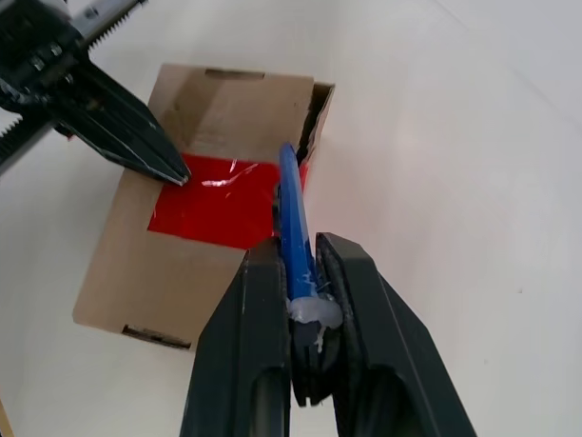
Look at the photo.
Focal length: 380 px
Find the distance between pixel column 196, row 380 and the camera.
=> 5.6 centimeters
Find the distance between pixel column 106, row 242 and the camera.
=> 15.7 centimeters
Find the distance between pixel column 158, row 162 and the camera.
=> 15.7 centimeters
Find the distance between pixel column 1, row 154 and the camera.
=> 15.8 centimeters
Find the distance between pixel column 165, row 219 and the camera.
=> 15.7 centimeters
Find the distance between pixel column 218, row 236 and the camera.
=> 15.1 centimeters
